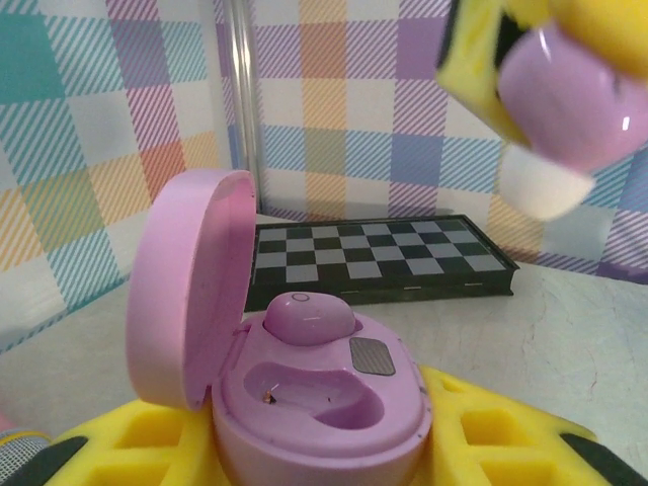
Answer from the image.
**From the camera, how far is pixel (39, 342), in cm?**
The depth is 46.1 cm.

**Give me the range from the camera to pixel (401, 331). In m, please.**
It's roughly 0.463 m from the lens.

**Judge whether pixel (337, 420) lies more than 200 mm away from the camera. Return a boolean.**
false

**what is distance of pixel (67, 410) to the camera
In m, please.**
That's 0.372 m.

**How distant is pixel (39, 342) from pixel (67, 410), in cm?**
Roughly 13.3 cm.

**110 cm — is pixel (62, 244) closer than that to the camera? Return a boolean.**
true

